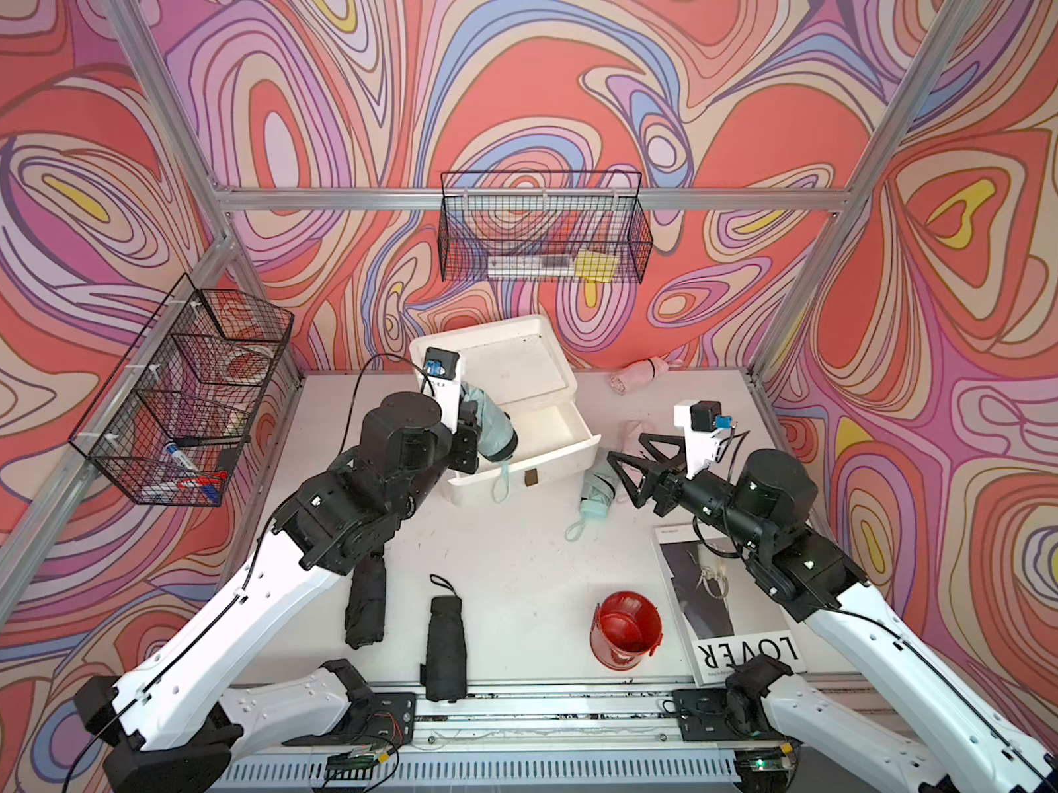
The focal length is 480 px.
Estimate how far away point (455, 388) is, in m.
0.54
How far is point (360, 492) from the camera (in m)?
0.47
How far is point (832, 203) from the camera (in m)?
0.91
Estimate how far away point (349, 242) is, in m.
1.01
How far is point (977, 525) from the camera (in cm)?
68.5
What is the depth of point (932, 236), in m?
0.75
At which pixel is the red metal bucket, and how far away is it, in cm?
(627, 626), 83.3 cm
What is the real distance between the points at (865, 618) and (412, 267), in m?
0.96
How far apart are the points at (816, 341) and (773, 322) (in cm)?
13.5
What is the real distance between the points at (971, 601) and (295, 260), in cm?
130.3
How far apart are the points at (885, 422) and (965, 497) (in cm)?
17.6
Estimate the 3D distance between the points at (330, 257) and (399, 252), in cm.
14.7
